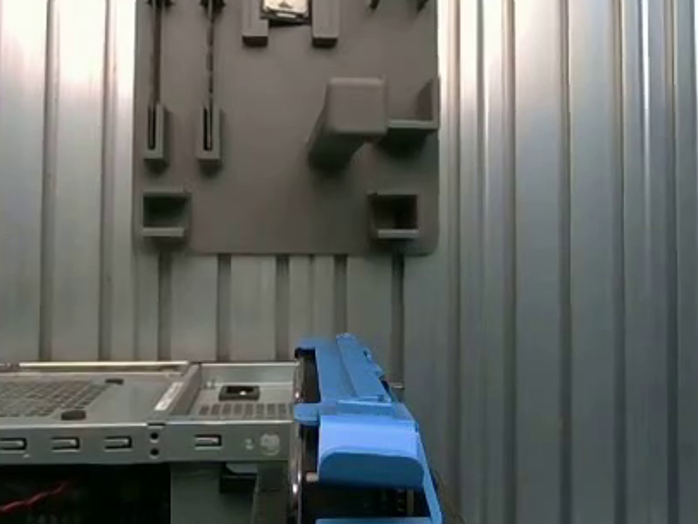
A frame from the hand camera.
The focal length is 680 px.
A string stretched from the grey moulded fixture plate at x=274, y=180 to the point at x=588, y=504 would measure 313 mm.
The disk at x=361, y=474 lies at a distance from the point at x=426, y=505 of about 13 mm.
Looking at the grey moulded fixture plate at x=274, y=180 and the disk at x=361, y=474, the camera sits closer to the disk.
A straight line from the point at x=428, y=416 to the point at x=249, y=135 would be 227 mm long.
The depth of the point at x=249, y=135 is 454 mm.
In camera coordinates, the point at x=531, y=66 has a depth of 484 mm.
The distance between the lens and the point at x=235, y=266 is 457 mm.
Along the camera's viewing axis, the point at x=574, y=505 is 489 mm out.
